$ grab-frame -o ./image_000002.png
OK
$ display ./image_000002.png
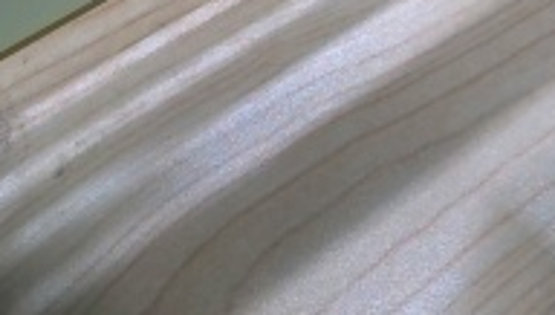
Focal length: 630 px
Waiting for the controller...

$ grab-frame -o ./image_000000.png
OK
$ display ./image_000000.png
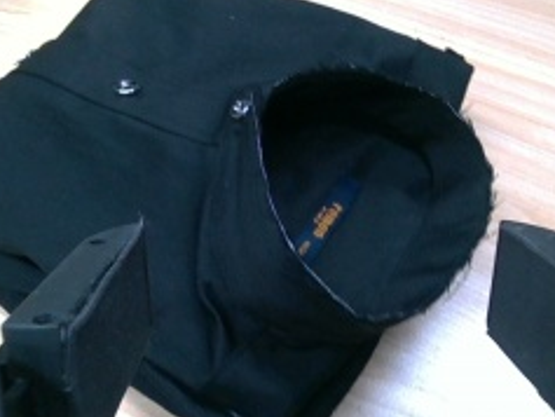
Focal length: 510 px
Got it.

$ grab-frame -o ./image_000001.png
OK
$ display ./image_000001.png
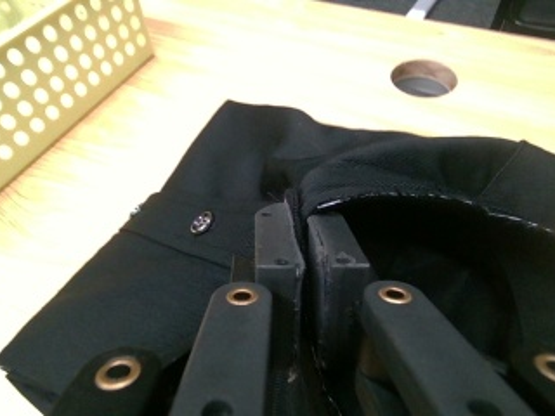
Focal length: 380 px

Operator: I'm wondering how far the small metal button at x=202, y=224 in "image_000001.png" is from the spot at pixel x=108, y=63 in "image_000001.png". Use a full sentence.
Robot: The distance separating the spot at pixel x=108, y=63 in "image_000001.png" and the small metal button at x=202, y=224 in "image_000001.png" is roughly 18.9 cm.
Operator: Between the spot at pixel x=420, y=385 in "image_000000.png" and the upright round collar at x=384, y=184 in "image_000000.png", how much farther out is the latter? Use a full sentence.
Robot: The difference in camera distance, the upright round collar at x=384, y=184 in "image_000000.png" minus the spot at pixel x=420, y=385 in "image_000000.png", is 4.0 cm.
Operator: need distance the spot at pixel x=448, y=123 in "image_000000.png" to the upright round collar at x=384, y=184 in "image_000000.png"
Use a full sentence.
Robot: The actual distance between the spot at pixel x=448, y=123 in "image_000000.png" and the upright round collar at x=384, y=184 in "image_000000.png" is close to 3.8 cm.
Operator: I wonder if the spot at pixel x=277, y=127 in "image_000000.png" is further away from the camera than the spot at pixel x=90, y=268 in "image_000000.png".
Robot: Yes
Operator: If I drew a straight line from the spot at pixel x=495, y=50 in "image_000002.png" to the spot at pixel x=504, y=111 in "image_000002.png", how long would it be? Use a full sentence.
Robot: Between the spot at pixel x=495, y=50 in "image_000002.png" and the spot at pixel x=504, y=111 in "image_000002.png", the distance is 1.2 cm.
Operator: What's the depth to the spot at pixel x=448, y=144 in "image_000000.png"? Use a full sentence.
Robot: The range from the camera to the spot at pixel x=448, y=144 in "image_000000.png" is 22.1 cm.
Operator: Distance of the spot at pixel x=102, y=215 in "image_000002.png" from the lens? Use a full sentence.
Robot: The spot at pixel x=102, y=215 in "image_000002.png" is at a depth of 10.0 cm.
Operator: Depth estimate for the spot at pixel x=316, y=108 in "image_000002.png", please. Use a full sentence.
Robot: The distance from the camera to the spot at pixel x=316, y=108 in "image_000002.png" is 11.0 cm.
